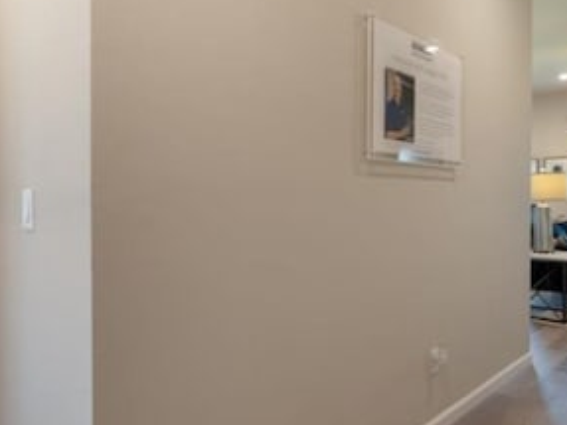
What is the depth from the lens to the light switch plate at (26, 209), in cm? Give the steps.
Edges: (27, 188), (27, 230)
Physical size parallel to the image plane ≈ 12.8 cm
Size in the image = 230 - 188 = 42 px
Focal length ≈ 530 px
Depth = focal length · physical size / size in the image = 530 · 12.8 / 42 = 161.5 cm
